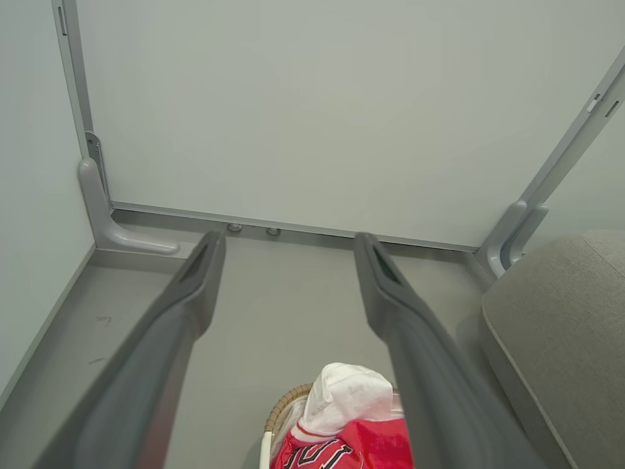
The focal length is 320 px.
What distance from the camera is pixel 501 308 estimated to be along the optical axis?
60.8 cm

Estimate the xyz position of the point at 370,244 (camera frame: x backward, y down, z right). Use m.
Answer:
(-0.100, 0.003, 0.018)

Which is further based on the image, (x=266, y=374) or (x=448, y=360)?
(x=266, y=374)

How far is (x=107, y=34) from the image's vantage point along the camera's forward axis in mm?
464

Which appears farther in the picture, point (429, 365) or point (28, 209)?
point (28, 209)

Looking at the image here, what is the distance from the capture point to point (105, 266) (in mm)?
635

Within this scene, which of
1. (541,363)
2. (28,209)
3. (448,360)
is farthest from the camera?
(541,363)

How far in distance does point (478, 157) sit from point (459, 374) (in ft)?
2.499

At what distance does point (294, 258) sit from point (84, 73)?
57.7 centimetres

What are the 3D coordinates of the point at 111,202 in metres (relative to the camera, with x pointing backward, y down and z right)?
(-0.666, -0.073, -0.453)

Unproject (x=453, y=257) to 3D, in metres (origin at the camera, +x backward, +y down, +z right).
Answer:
(-0.975, 0.067, 0.415)

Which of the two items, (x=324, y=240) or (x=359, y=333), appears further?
(x=324, y=240)

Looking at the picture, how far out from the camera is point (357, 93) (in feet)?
1.938

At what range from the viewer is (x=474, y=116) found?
65.5cm

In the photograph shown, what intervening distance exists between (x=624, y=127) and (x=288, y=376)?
88.3 cm

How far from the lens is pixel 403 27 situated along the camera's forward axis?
0.529 metres

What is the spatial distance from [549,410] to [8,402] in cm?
80.8

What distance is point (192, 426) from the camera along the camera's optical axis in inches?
18.32

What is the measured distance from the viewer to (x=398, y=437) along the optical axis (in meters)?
0.414

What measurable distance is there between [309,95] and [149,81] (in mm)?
289

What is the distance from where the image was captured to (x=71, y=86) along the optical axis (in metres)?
0.409

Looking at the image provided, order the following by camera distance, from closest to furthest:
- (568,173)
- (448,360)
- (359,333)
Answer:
1. (448,360)
2. (359,333)
3. (568,173)

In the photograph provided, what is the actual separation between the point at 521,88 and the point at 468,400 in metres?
0.752
